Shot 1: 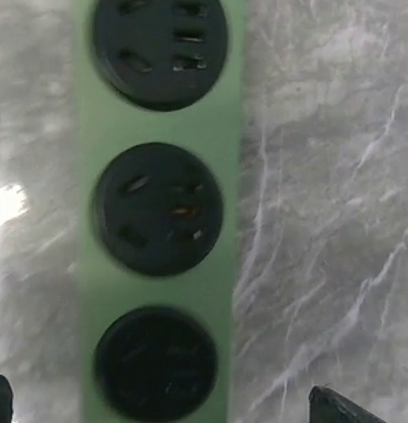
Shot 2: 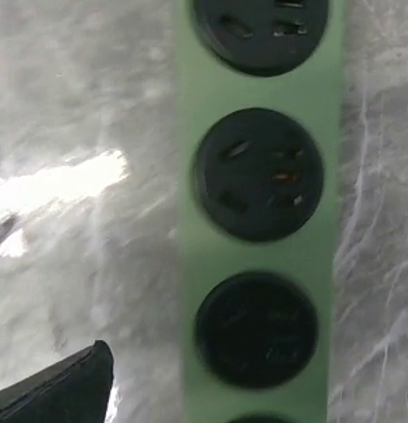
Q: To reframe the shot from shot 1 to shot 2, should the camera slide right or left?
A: Left.
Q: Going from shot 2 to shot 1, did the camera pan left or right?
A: Right.
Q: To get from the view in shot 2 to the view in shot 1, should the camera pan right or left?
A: Right.
